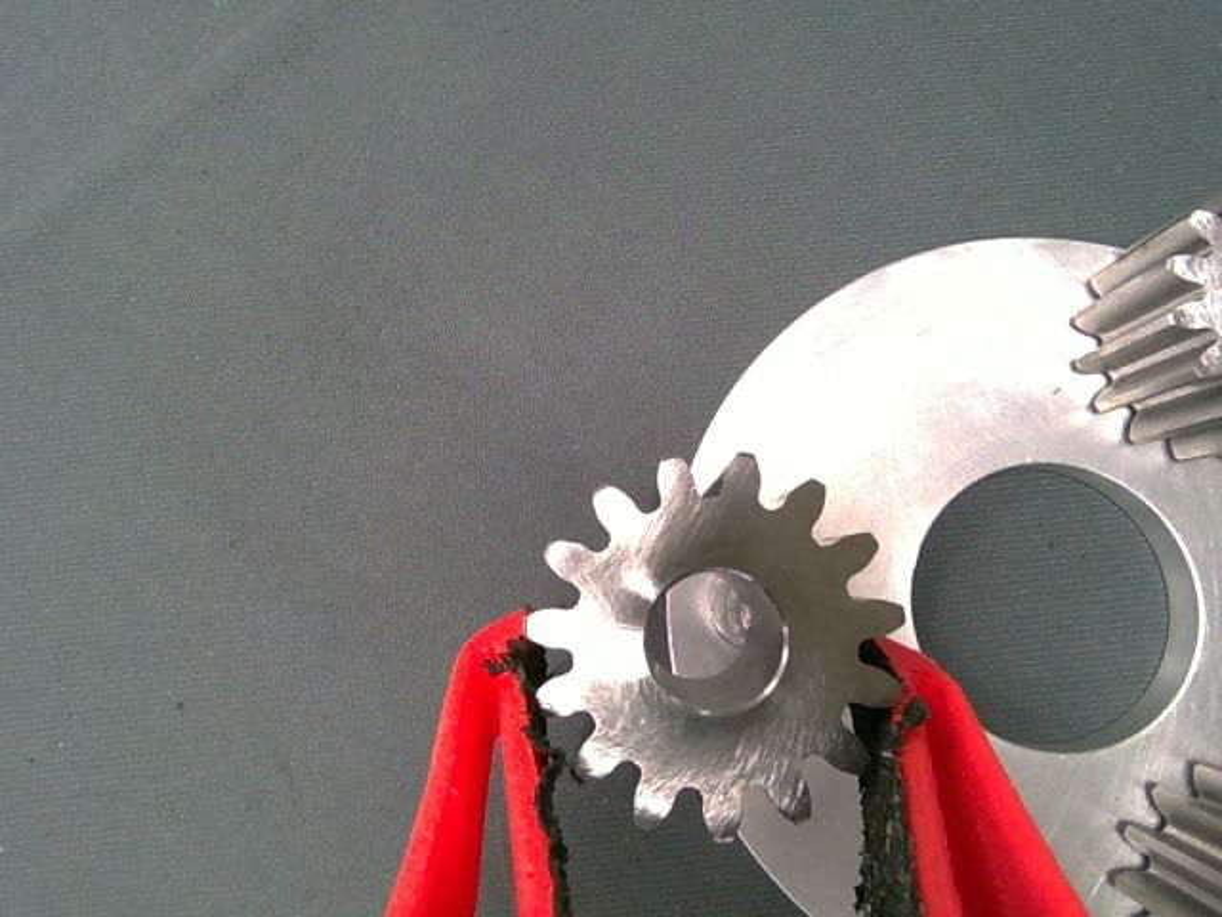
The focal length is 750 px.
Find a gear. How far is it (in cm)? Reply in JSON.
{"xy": [736, 730], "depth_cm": 7.8}
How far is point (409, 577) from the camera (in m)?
0.14
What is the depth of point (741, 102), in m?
0.15
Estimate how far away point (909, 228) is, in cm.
14.6
